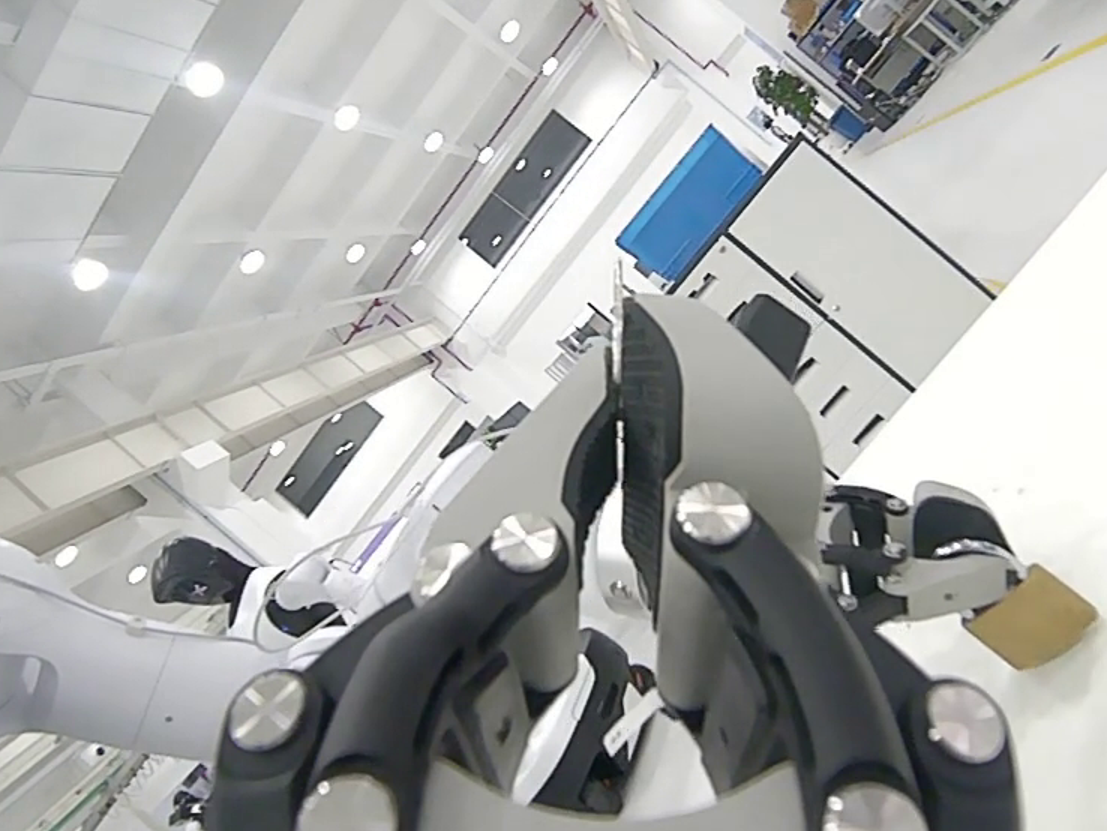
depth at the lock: 32 cm
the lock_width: 4 cm
